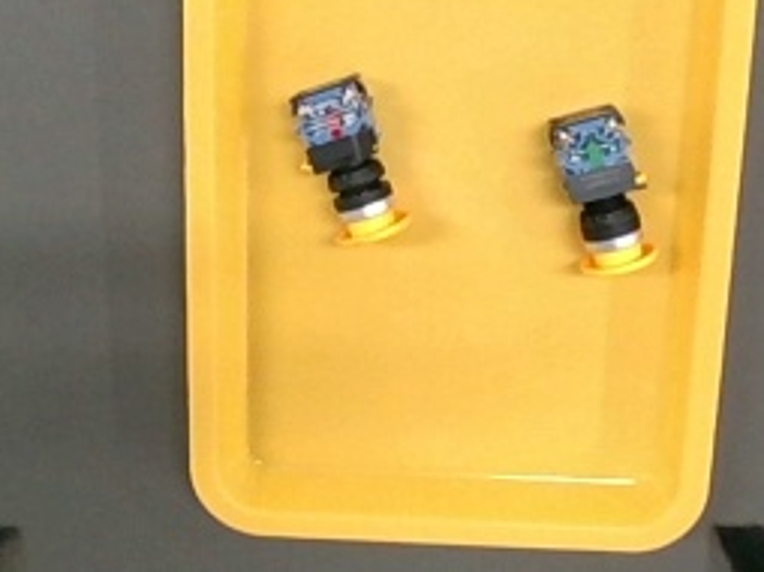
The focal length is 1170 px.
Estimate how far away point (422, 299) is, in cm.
60.0
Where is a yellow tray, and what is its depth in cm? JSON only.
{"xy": [434, 386], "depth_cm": 61.0}
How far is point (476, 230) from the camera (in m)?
0.590
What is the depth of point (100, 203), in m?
0.596
